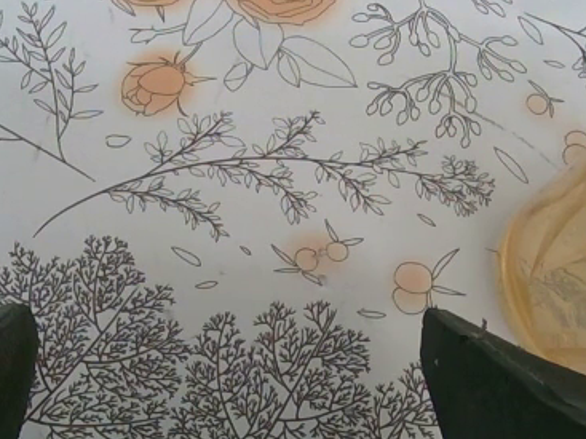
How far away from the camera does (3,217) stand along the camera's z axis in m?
0.164

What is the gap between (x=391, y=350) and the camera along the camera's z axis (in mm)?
173

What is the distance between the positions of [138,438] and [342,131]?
104 mm

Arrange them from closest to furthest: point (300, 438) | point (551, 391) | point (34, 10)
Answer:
point (551, 391) → point (300, 438) → point (34, 10)

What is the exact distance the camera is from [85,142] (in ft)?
0.570

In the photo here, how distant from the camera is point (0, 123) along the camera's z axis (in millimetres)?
171

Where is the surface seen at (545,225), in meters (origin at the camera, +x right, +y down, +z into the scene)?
(0.065, 0.002, 0.171)

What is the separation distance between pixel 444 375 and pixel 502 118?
3.74 inches

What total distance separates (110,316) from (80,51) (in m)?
0.080

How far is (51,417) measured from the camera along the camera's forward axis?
0.152 meters

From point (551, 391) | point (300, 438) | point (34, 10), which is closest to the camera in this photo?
point (551, 391)

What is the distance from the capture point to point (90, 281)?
0.535 ft

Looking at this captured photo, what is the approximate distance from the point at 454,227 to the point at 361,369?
0.163 feet

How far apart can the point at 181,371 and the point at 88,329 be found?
0.088 ft

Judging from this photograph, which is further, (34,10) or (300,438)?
(34,10)

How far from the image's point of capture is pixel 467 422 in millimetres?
123

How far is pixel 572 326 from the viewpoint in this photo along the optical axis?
17.0 cm

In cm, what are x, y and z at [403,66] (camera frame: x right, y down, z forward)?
(3.3, -4.7, 19.8)

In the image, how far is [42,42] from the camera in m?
0.180

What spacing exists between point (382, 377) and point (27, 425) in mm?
94

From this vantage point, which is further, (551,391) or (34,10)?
(34,10)

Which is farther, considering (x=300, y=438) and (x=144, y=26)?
(x=144, y=26)

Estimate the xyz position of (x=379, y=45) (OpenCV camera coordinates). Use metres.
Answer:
(0.026, -0.054, 0.199)
